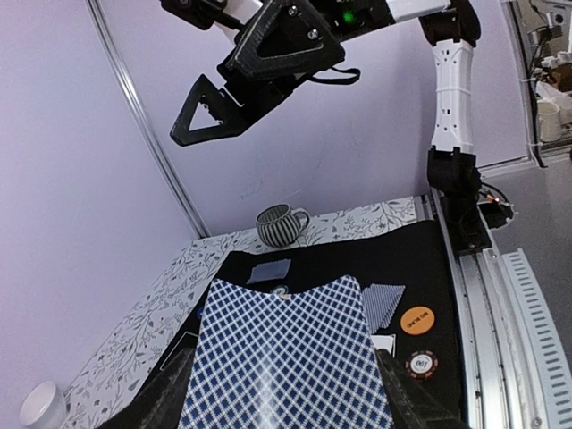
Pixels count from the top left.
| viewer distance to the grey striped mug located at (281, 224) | 69.1 centimetres |
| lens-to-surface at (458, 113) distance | 41.7 centimetres |
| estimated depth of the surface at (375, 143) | 70.7 centimetres |
